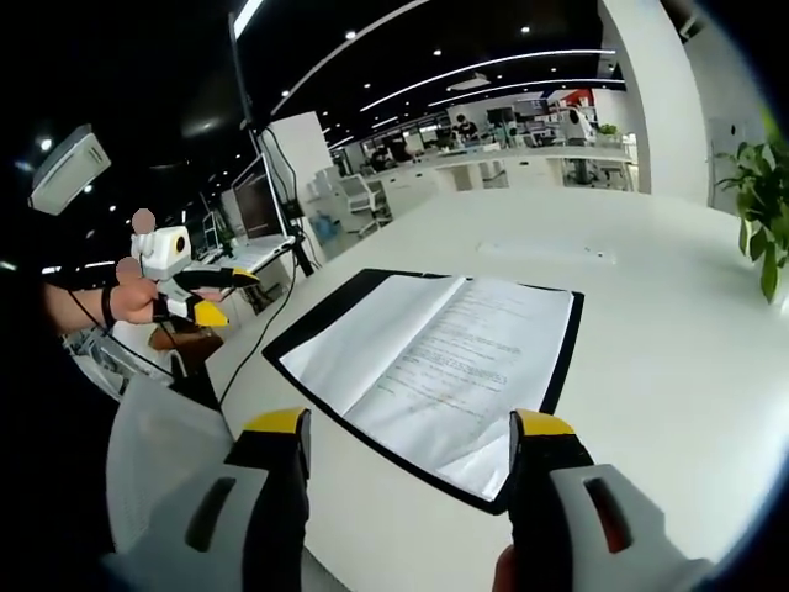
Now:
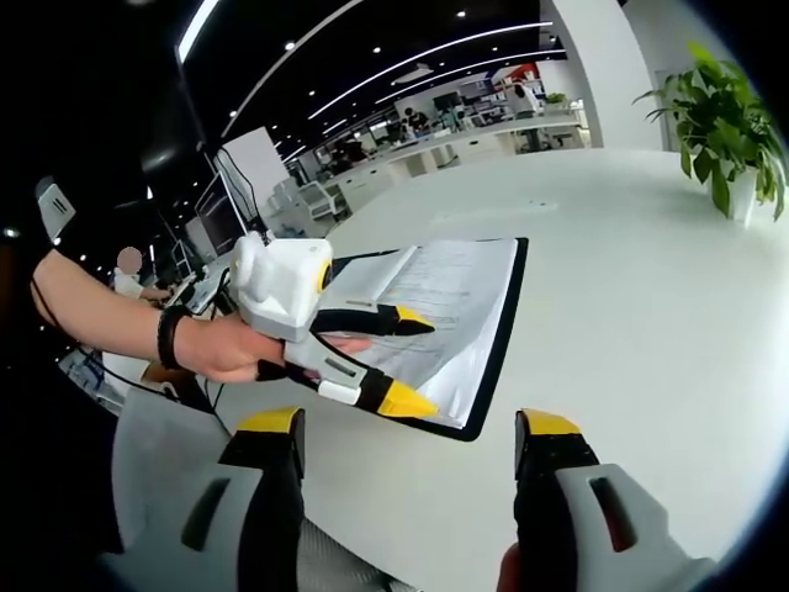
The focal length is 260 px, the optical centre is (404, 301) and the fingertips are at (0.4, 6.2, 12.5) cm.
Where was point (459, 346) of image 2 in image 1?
[504, 413]
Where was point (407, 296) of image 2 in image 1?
[451, 339]
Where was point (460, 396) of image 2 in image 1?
[497, 476]
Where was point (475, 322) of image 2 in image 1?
[522, 387]
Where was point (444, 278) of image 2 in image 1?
[494, 326]
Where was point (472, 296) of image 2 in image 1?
[523, 355]
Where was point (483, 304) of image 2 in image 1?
[533, 366]
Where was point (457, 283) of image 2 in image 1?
[509, 335]
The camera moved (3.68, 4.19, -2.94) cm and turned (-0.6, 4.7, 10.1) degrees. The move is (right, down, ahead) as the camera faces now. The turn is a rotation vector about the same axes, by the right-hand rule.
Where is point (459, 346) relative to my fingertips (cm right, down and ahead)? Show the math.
In image 1: (504, 413)
Lens distortion: too large to triangulate
Estimated depth ≈ 25.6 cm
Right of the camera = (x - centre x) * depth / focal length = (459 - 404) * 25.6 / 260 = 5.4 cm
Down from the camera = (y - centre y) * depth / focal length = (346 - 301) * 25.6 / 260 = 4.4 cm
From the fingertips = (right, down, depth) - fingertips = (5.4, 4.4, 25.6) - (0.4, 6.2, 12.5) = (5.0, -1.8, 13.1) cm
Between the fingers? no
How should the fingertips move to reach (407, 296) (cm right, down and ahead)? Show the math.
In image 1: (451, 339)
Lens distortion: small
With the camera's turn undone = (451, 339) rotated by (0.6, -4.7, -10.1) degrees = (435, 329)
Disparity in y = 329 - 296 = 33 px
Pixels from centre = 329 - 301 = 28 px
Depth = (focal length * move down - pixels from centre * move ahead) / disparity = (260 * 4.19 - 28 * (-2.94)) / 33 = (1089.4 - (-82.32)) / 33 = 1171.72 / 33 = 35.5 cm
Right of the camera = (x - centre x) * depth / focal length = (407 - 404) * 35.5 / 260 = 0.4 cm
Down from the camera = (y - centre y) * depth / focal length = (296 - 301) * 35.5 / 260 = -0.7 cm
From the fingertips = (right, down, depth) - fingertips = (0.4, -0.7, 35.5) - (0.4, 6.2, 12.5) = (0.0, -6.9, 23.0) cm
Between the fingers? no
